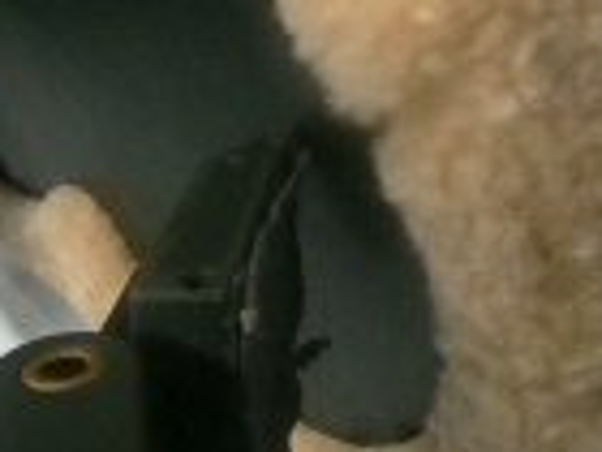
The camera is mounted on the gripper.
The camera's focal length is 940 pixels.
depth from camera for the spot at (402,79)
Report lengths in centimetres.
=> 7.7 centimetres
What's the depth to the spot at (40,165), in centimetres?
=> 20.0 centimetres
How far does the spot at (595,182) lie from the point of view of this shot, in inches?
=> 3.2 inches
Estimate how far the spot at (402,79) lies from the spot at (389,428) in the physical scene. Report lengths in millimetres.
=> 58 millimetres
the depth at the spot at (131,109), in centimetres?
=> 15.3 centimetres
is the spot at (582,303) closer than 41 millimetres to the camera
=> no
